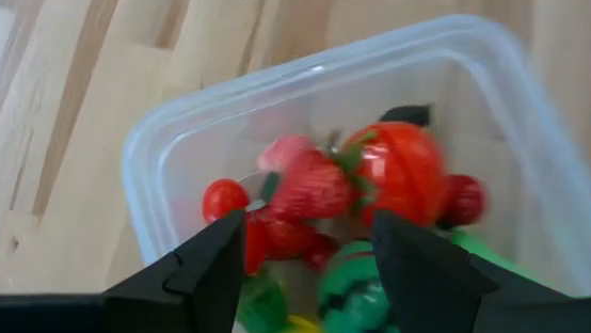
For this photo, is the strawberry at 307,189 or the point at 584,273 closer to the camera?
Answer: The nearer one is the strawberry at 307,189.
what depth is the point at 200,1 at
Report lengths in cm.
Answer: I'd say 21.8 centimetres.
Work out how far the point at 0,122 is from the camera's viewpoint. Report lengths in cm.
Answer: Estimated at 19.2 centimetres.
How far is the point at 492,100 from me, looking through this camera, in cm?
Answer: 21.9 centimetres or so.
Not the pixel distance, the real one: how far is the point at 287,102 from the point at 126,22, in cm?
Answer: Best guess: 11.3 centimetres.
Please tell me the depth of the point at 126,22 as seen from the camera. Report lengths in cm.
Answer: Somewhere near 21.1 centimetres.
